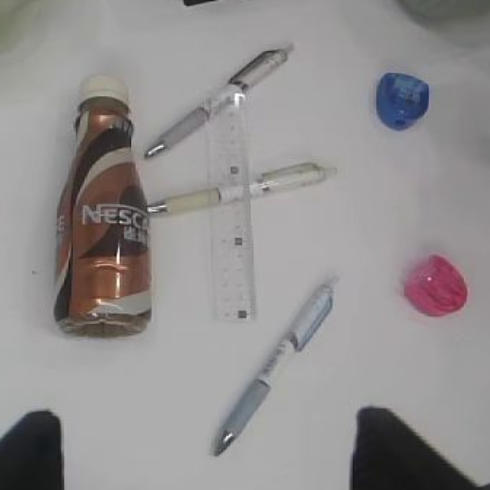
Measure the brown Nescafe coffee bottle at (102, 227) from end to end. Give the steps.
Physical span ≈ 16.4 cm
Edge pixels: (102, 76), (102, 336)
Apparent span = 336 − 76 = 260 px
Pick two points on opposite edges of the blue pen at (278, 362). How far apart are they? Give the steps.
Physical span ≈ 14.6 cm
Edge pixels: (214, 453), (336, 282)
Apparent span = √((336 − 214)² + (453 − 282)²) = 210 px
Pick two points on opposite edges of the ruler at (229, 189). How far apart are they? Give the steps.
Physical span ≈ 16.4 cm
Edge pixels: (224, 90), (236, 320)
Apparent span = √((236 − 224)² + (320 − 90)²) = 230 px
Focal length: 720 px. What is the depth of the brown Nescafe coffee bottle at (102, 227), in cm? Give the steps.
Distance = focal length × physical span ÷ apparent span = 720 × 16.4 ÷ 260 = 45.4 cm
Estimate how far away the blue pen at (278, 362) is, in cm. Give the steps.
Distance = focal length × physical span ÷ apparent span = 720 × 14.6 ÷ 210 = 50.1 cm
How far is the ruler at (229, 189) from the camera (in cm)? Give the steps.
Distance = focal length × physical span ÷ apparent span = 720 × 16.4 ÷ 230 = 51.3 cm
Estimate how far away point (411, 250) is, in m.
0.520
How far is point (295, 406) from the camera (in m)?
0.469
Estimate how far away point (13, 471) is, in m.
0.095
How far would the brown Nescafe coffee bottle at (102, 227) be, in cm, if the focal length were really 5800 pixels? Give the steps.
Distance = focal length × physical span ÷ apparent span = 5800 × 16.4 ÷ 260 = 365.8 cm
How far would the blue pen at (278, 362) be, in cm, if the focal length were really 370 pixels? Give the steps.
Distance = focal length × physical span ÷ apparent span = 370 × 14.6 ÷ 210 = 25.7 cm
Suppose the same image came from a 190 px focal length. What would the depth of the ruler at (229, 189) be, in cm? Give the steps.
Distance = focal length × physical span ÷ apparent span = 190 × 16.4 ÷ 230 = 13.5 cm
